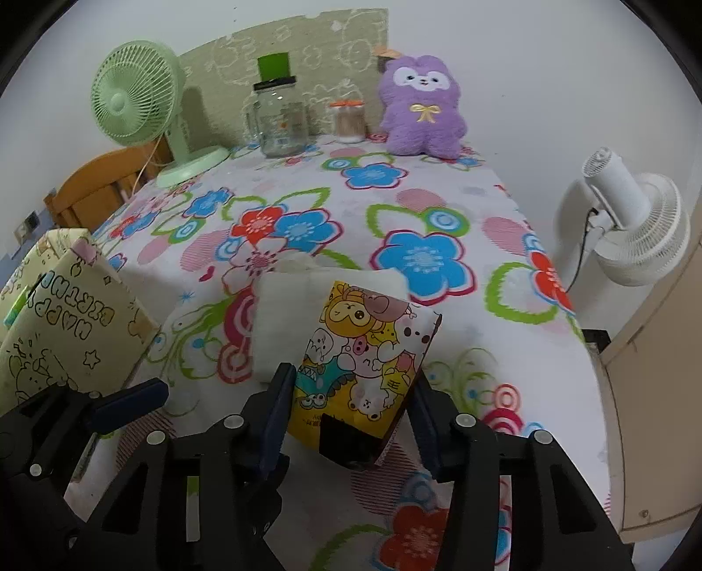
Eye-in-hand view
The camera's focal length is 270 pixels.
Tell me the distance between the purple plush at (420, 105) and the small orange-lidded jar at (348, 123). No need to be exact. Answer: 5 in
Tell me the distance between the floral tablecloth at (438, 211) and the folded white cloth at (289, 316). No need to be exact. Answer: 7 in
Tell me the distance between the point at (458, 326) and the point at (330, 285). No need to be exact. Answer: 3 in
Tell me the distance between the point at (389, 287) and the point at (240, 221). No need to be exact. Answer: 8 in
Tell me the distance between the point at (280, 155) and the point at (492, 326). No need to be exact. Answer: 16 in
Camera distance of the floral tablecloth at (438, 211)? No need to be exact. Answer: 10 in
